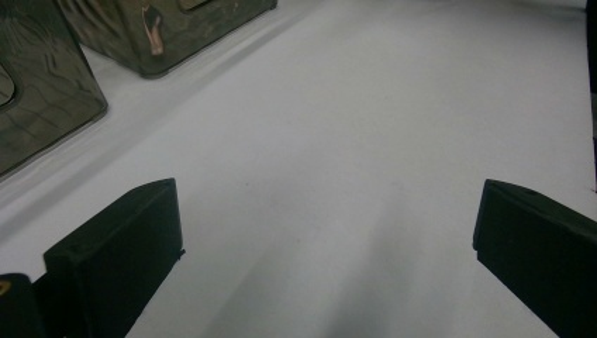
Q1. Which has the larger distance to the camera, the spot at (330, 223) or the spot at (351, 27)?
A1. The spot at (351, 27)

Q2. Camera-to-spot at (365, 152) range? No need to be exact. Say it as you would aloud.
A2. Eighteen centimetres

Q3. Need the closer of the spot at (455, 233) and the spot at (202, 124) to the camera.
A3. The spot at (455, 233)

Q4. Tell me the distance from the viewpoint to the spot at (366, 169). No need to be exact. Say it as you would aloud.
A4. Seventeen centimetres

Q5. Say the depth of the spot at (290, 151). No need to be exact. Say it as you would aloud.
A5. Eighteen centimetres

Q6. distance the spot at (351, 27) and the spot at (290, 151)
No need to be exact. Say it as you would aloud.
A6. Sixteen centimetres

